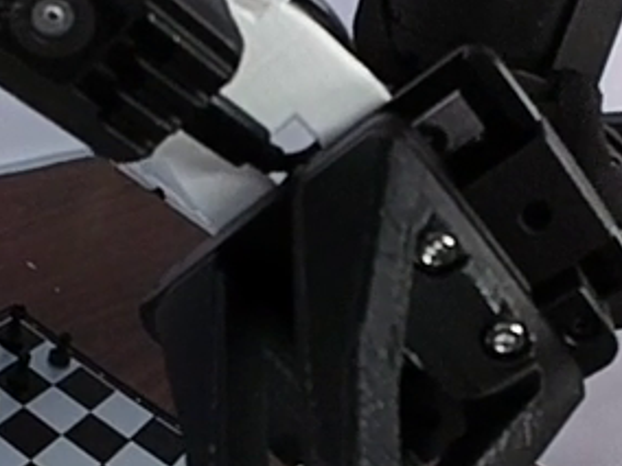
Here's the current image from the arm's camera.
**For this photo, is point column 614, row 71 or point column 375, row 331 closer to the camera? Answer in JSON.**
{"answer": "point column 375, row 331"}

**From the camera, how far is point column 570, row 388, in cm? Answer in JSON.**
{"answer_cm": 14}

**Could you check if point column 388, row 414 is closer to the camera than 21cm? Answer in JSON.**
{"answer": true}

**Point column 355, row 215 vs point column 605, row 344, which is nearer the lens? Answer in JSON.**
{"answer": "point column 355, row 215"}

**How far apart are point column 388, row 414 and point column 614, row 71 in real space, point to point, in cm? Answer in JSON.**
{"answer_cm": 62}

**Checking: how far is point column 252, row 458 from my camera right now, in cm? Answer in JSON.**
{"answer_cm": 11}

**Give the 3D distance separating point column 375, row 331 and point column 252, row 458. In cm, please. Answer in JSON.**
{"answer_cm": 3}

